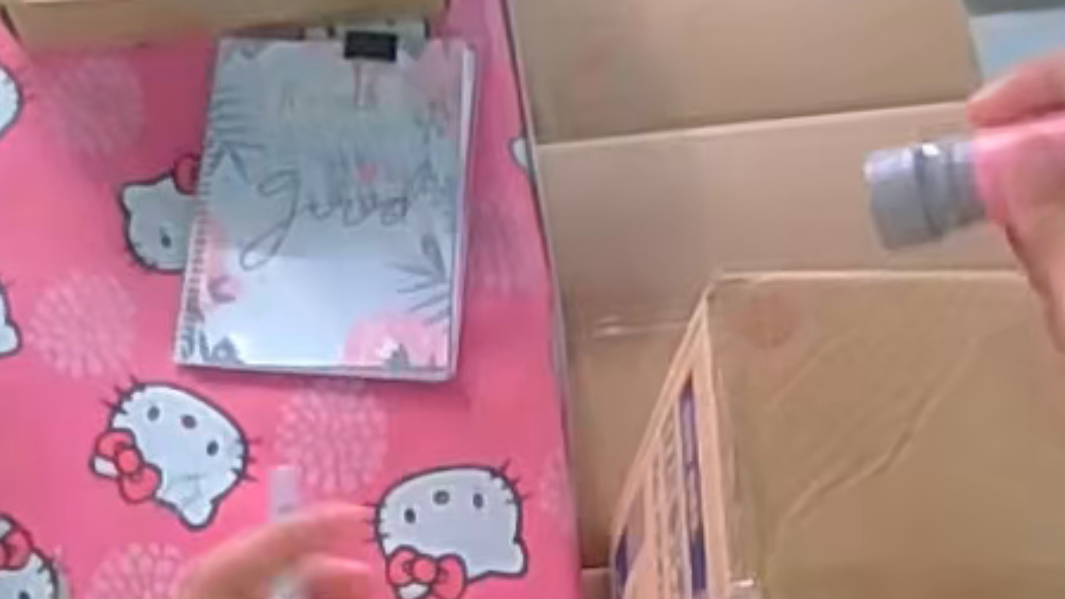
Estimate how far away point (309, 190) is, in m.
0.789
